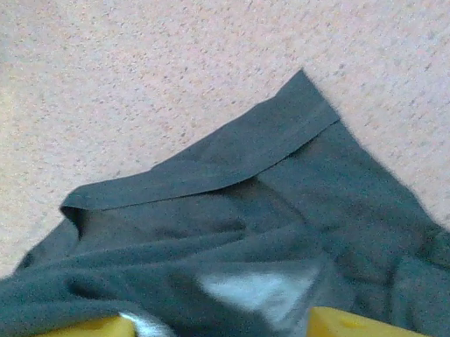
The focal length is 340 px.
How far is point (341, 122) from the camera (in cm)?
30.0
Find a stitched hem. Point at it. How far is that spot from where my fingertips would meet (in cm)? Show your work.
Where the fingertips would meet: at (221, 325), depth ~ 9.3 cm
Stitched hem: at (215, 172), depth ~ 31.3 cm
Ahead = object depth - fingertip depth = 31.3 - 9.3 = 22.0 cm
Right of the fingertips ~ -0.2 cm
Down from the fingertips ~ -5.7 cm
Straight-line distance = sqrt(ahead**2 + right**2 + down**2) = sqrt(22.0**2 + (-0.2)**2 + (-5.7)**2) = 22.7 cm
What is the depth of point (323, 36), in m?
0.342
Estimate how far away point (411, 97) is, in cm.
29.4
